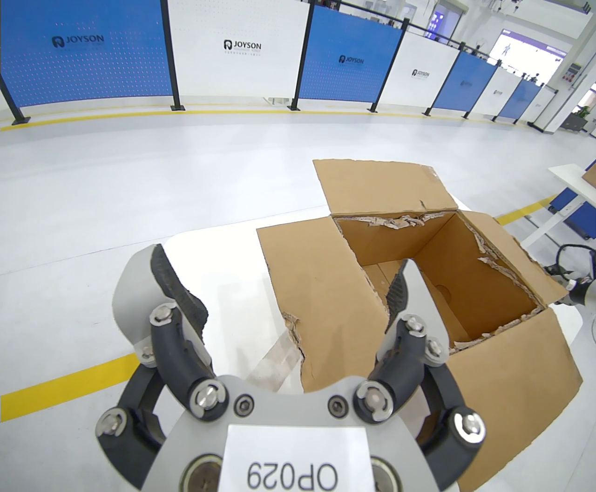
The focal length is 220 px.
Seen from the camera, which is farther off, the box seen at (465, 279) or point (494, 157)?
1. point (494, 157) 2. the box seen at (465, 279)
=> 1
